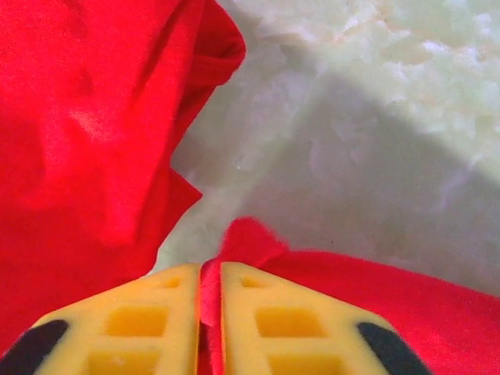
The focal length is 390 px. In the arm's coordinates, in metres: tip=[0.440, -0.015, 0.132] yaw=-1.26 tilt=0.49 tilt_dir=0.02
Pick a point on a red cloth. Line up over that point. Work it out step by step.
Red cloth: at (60, 41)
Where the gripper would land: (182, 190)
Gap right in the picture ≈ -0.047 m
Gap up in the picture ≈ 0.060 m
Picture right, in the arm's axes = (cos(yaw), sin(yaw)) = (cos(-1.26), sin(-1.26)) = (0.306, -0.952)
Picture up, in the arm's axes = (-sin(yaw), cos(yaw)) = (0.952, 0.306)
Move = gap right × picture right + gap up × picture up = -0.047 × (0.306, -0.952) + 0.060 × (0.952, 0.306) = (0.043, 0.063) m
Target = tip + move = (0.440, -0.015) + (0.043, 0.063) = (0.483, 0.048) m
Length of the move = √(0.043² + 0.063²) = 0.076 m
Lined up before the move (within 0.02 m)? 0.076 ≥ 0.02, so no
